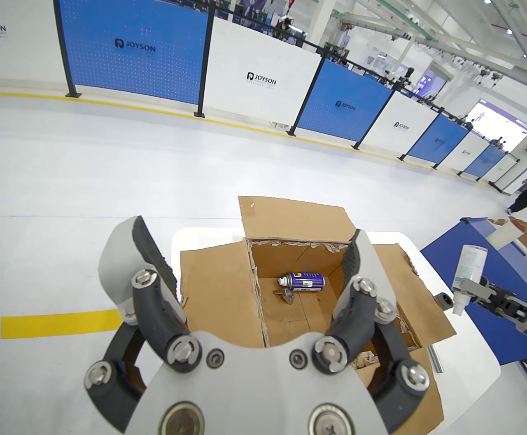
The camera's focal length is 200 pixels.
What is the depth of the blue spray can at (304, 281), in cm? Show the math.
True size ≈ 12.3 cm
Opposite edges: (277, 281), (325, 282)
Size in pixels = √((325 − 277)² + (282 − 281)²) = 48 px
Depth = focal length × true size / size in pixels = 200 × 12.3 / 48 = 51.2 cm
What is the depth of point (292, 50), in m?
2.38
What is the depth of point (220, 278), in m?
0.32
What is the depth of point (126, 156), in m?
1.68
